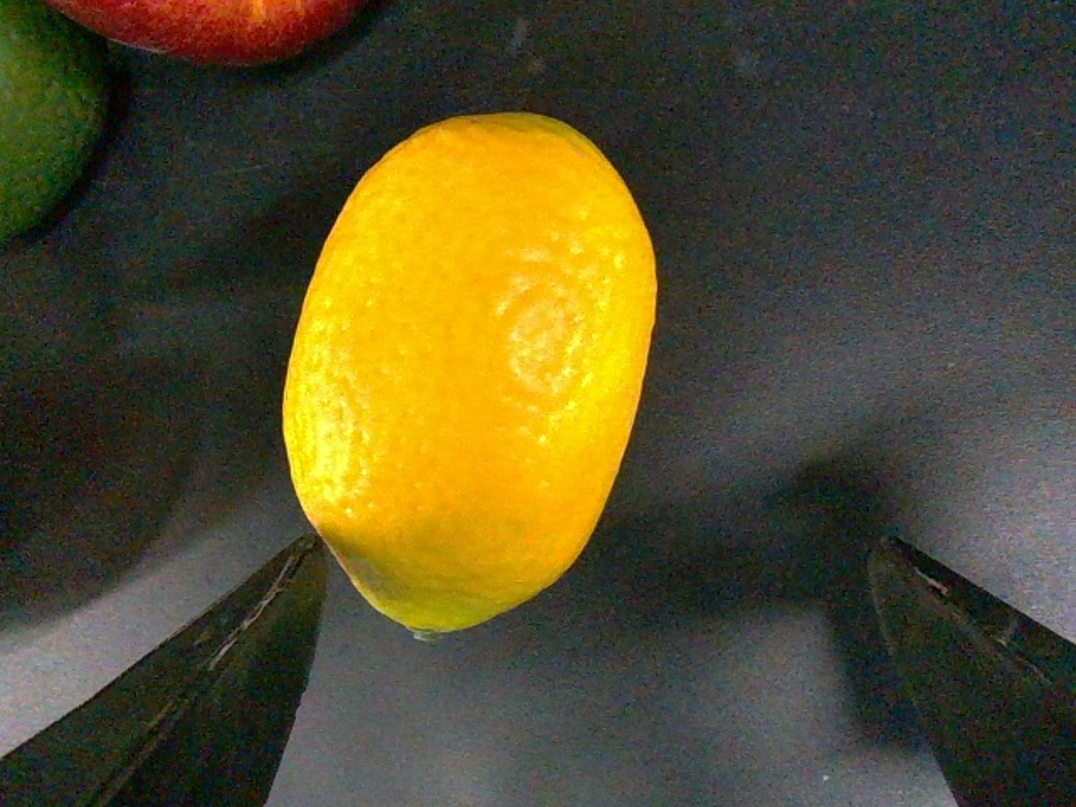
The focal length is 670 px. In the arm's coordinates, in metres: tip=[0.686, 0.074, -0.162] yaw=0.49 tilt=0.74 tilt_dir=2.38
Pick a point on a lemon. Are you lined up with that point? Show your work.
Lemon: at (471, 362)
Spot straight below the gripper: (591, 561)
Gap right in the image ≈ -0.011 m
Gap up in the image ≈ 0.025 m
Image right, in the arm's axes = (cos(yaw), sin(yaw)) = (cos(0.49), sin(0.49)) = (0.882, 0.471)
Image up, in the arm's axes = (-sin(yaw), cos(yaw)) = (-0.471, 0.882)
Move = gap right × image right + gap up × image up = -0.011 × (0.882, 0.471) + 0.025 × (-0.471, 0.882) = (-0.021, 0.017) m
New position = tip + move = (0.686, 0.074) + (-0.021, 0.017) = (0.665, 0.091) m
Distance to move = √((-0.021)² + 0.017²) = 0.027 m
Lined up (within 0.02 m)? 0.027 ≥ 0.02, so no
